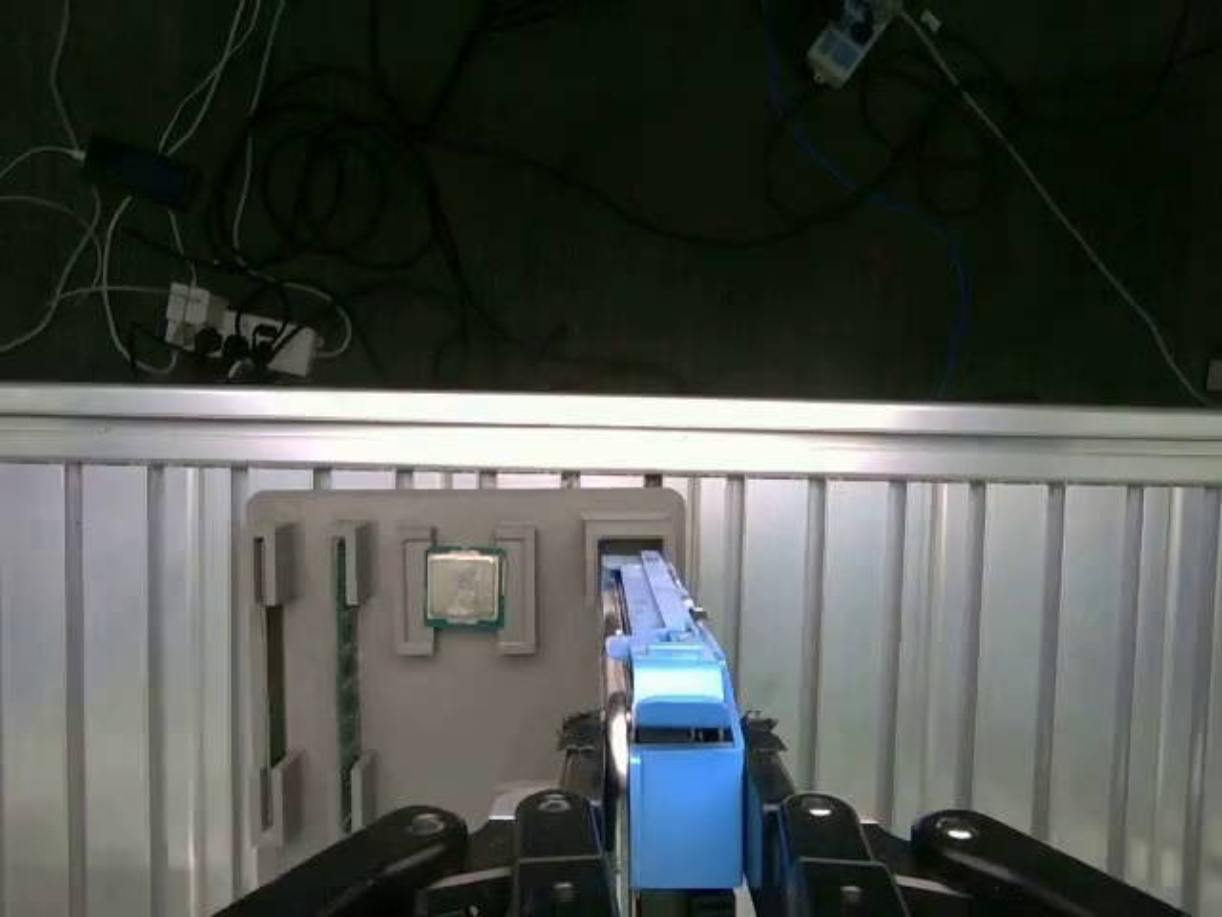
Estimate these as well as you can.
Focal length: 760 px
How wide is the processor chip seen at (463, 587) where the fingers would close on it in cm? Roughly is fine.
To fit around the processor chip seen at (463, 587), the fingers should spread 4 centimeters.
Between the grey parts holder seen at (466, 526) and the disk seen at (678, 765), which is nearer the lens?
In the depth comparison of the disk seen at (678, 765) and the grey parts holder seen at (466, 526), the closer one is the disk.
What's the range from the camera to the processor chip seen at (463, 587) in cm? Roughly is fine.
Looking through the camera, the processor chip seen at (463, 587) is about 34 centimeters away.
